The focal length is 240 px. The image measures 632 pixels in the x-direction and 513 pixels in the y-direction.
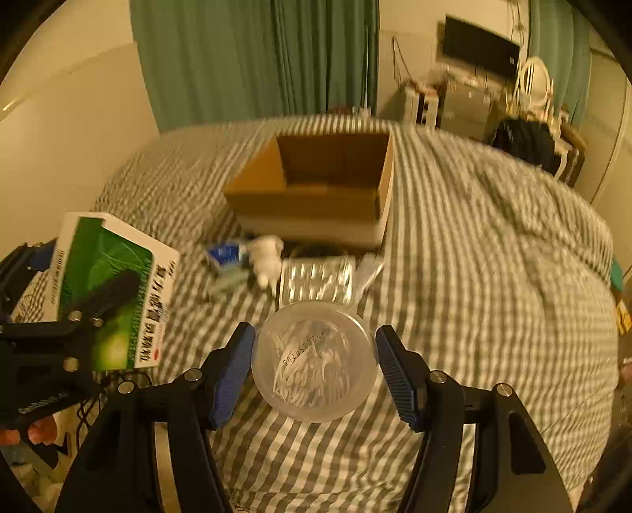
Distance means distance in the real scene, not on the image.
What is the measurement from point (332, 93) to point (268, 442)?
8.405 feet

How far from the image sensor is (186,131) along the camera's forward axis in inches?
27.80

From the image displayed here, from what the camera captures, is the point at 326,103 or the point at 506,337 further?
the point at 326,103

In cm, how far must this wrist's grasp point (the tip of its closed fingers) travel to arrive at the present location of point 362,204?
17.8

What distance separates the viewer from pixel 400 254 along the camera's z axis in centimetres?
32.2

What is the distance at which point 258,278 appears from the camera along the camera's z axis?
1.031ft

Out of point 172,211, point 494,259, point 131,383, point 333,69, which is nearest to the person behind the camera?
point 131,383

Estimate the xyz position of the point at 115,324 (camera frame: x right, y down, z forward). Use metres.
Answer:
(-0.116, 0.035, 0.103)

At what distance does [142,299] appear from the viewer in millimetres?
124

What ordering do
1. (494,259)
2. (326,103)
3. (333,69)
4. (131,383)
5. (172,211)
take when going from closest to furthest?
(131,383)
(494,259)
(172,211)
(333,69)
(326,103)

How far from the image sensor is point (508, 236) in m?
0.323

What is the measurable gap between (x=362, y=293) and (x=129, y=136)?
0.981m

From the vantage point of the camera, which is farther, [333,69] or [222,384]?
[333,69]

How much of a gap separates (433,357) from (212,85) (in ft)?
5.235

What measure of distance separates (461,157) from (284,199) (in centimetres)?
45.7

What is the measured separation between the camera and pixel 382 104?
6.086ft

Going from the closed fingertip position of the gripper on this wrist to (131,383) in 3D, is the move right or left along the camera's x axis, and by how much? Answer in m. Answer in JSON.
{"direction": "left", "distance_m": 0.067}

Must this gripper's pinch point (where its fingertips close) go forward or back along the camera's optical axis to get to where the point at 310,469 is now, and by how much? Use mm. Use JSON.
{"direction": "forward", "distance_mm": 51}

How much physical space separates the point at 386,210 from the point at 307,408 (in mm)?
279

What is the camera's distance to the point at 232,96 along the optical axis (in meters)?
1.273

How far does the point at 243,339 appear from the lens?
0.324 ft

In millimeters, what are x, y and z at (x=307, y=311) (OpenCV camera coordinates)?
(-4, 22, 112)

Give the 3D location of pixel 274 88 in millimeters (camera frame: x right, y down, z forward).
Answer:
(-380, -1634, 1813)

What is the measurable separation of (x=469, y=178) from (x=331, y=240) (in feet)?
1.187

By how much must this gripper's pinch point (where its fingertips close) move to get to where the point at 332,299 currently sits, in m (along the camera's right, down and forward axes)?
(0.019, 0.005, 0.160)

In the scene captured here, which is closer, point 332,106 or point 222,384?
point 222,384

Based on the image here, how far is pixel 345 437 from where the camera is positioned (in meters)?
0.208
